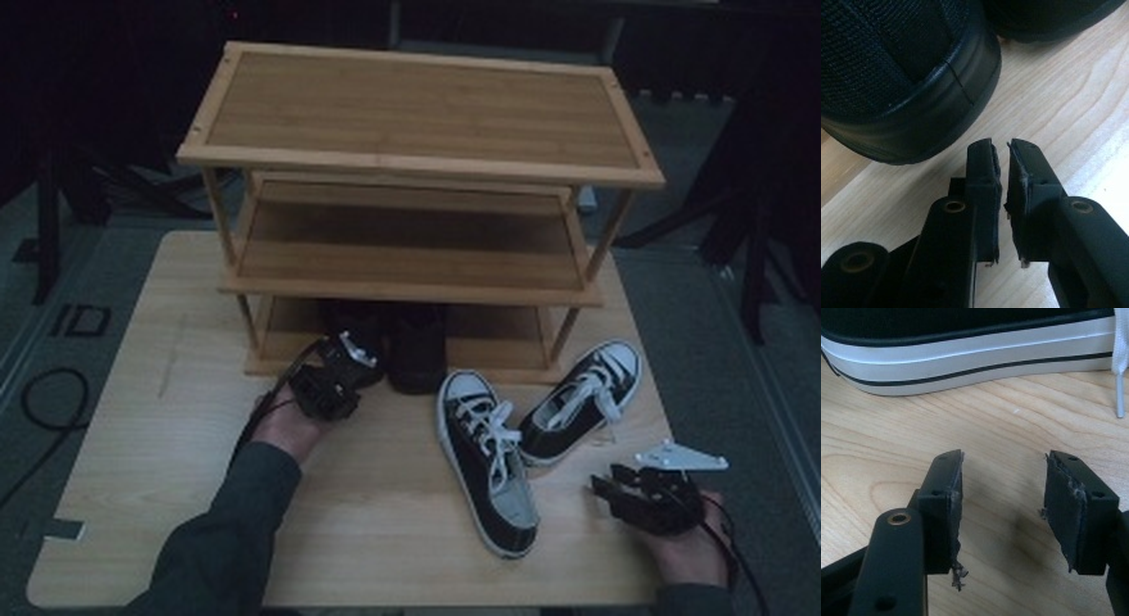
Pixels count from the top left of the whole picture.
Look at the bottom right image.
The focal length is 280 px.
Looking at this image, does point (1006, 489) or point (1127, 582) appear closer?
point (1127, 582)

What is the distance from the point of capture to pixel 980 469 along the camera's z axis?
0.12m

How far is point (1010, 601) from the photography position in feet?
0.32

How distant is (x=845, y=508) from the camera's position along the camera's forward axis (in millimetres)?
113

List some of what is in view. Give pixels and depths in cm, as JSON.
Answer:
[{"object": "black sneaker", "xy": [994, 340], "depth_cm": 11.4}]

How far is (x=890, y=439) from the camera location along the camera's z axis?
126 millimetres

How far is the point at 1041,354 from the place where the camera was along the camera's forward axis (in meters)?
0.12

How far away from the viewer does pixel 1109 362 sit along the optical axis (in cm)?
13.3

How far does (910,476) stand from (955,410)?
3.8 centimetres

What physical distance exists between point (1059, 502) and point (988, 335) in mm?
72

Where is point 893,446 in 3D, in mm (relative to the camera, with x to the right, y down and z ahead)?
(-36, -7, 124)

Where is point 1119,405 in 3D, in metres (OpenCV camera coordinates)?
(0.064, -0.025, 0.123)

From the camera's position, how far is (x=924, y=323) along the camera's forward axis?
106 millimetres

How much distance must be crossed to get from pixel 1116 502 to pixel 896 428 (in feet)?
0.32

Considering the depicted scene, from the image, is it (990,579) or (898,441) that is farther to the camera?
(898,441)

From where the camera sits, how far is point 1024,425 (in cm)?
12.6

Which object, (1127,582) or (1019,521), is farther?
(1019,521)
